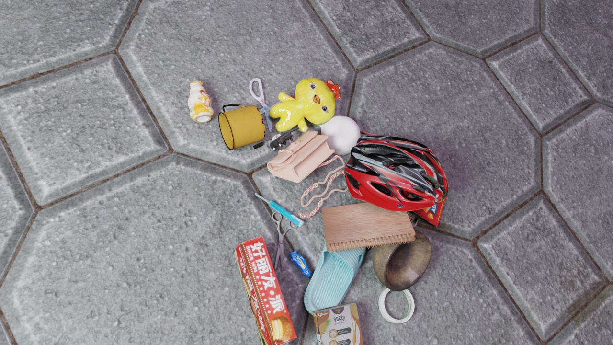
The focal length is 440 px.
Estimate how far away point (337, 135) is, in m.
1.210
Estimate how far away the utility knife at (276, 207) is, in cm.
113.0
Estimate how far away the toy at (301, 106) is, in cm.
122.5
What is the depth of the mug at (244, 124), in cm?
115.1
